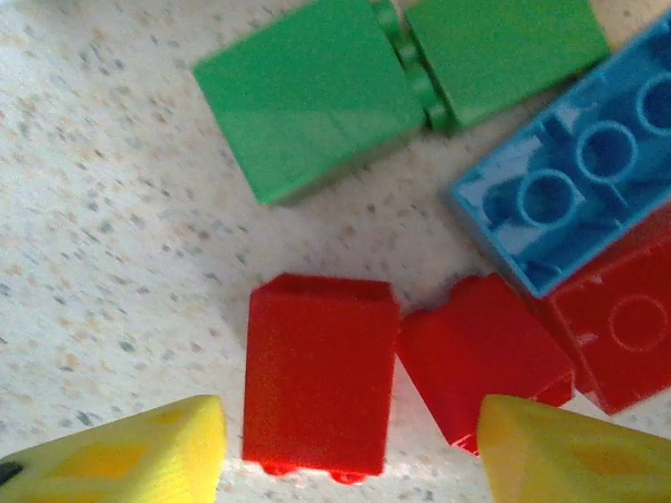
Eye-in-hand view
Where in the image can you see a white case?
I don't see a white case.
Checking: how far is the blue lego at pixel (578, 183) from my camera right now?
That's 9.5cm.
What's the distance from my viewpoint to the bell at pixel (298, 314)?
I don't see a bell.
